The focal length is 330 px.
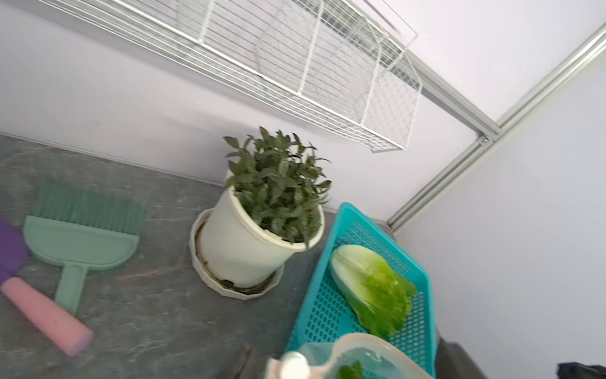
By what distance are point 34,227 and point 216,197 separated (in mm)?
260

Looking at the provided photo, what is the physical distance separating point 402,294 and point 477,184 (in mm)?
428

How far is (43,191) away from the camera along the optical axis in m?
0.47

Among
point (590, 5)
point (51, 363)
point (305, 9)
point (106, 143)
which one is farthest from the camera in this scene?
point (590, 5)

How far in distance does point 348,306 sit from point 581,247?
1.698 ft

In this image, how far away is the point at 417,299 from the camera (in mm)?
683

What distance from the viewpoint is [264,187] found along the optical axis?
46.9 cm

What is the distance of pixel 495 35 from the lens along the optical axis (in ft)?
1.99

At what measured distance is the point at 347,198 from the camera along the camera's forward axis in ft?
2.88

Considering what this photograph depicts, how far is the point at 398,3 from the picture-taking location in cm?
51.1

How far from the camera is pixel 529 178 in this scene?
0.76m

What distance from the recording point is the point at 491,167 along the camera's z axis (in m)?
0.84

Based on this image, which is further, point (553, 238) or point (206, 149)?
point (553, 238)

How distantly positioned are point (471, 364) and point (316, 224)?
44.4 cm

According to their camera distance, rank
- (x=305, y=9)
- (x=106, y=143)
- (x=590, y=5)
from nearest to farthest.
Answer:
(x=305, y=9)
(x=106, y=143)
(x=590, y=5)

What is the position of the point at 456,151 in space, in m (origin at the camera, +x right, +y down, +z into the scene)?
(0.425, -0.098, 0.865)

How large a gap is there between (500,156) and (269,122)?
61.8cm

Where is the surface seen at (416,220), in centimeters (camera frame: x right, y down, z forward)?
(34.8, 8.8, 97.3)

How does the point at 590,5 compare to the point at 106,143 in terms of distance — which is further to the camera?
the point at 590,5

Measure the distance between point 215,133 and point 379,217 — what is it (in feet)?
1.89

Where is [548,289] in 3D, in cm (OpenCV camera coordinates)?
(54.9, 20.9, 68.6)

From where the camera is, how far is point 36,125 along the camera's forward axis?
1.688 ft
